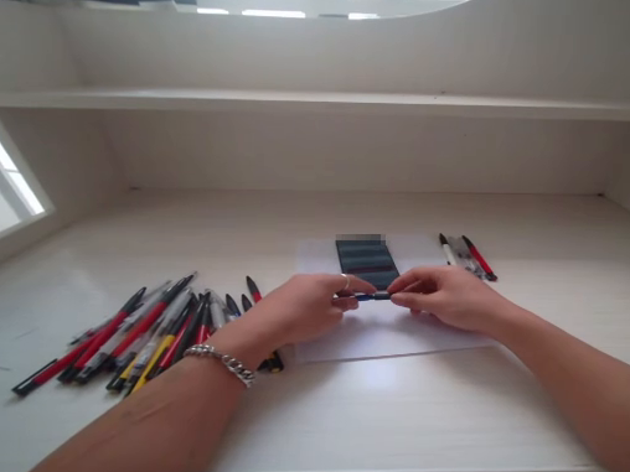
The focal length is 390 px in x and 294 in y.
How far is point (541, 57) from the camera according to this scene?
0.611 meters

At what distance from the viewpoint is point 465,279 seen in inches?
13.69

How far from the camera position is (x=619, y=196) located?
2.416 feet

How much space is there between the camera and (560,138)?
2.634 ft

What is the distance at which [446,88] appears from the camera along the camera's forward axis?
2.239 feet

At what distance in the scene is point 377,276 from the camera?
0.496m

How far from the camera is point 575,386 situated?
0.250 meters

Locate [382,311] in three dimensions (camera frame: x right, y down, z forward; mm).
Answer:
(79, 116, 431)

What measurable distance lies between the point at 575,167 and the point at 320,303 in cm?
77.8

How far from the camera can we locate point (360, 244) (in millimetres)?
582

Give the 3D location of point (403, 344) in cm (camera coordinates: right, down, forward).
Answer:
(9.0, 14.5, 37.0)

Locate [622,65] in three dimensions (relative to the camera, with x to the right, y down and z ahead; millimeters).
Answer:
(483, -355, 566)

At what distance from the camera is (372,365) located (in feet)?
1.148
